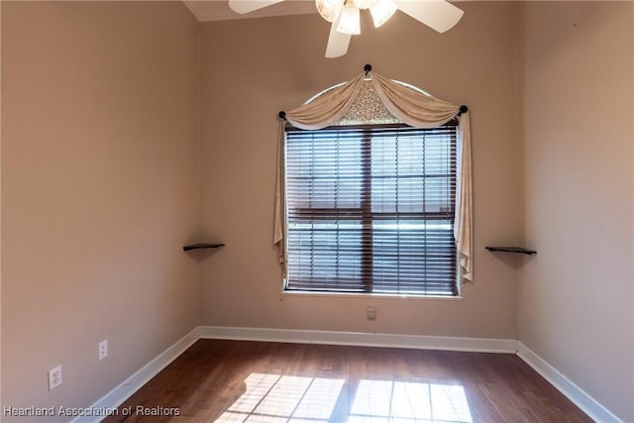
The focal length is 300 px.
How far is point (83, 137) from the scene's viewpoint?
1.74 m

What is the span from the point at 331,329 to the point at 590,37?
9.58 feet

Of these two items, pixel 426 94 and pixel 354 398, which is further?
pixel 426 94

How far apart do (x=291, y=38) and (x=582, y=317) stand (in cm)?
325

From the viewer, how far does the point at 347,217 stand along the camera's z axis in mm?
2920

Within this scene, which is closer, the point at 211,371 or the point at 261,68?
the point at 211,371

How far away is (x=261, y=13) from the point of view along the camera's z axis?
2900 mm

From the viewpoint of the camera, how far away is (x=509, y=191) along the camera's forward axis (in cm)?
268

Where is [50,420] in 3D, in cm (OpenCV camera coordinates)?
(-140, 109, 155)

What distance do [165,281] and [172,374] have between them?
2.38 feet

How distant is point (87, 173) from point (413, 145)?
8.39 feet

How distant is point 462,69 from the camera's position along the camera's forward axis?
2.72 meters

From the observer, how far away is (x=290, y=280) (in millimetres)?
3000

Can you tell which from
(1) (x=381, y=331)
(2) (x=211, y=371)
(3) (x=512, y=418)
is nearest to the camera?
(3) (x=512, y=418)

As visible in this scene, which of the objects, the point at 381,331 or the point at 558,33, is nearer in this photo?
the point at 558,33

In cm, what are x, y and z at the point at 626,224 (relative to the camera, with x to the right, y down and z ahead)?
(169, 7, 162)

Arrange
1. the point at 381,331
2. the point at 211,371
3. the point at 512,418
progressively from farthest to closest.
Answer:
the point at 381,331 > the point at 211,371 > the point at 512,418

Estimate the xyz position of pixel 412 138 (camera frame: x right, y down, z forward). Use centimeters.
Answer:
(91, -70, 283)

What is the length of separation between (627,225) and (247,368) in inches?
106

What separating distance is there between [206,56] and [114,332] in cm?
258

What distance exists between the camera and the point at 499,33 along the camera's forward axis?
8.79 ft

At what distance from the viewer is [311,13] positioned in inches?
113

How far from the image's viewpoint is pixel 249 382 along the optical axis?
2.21 m
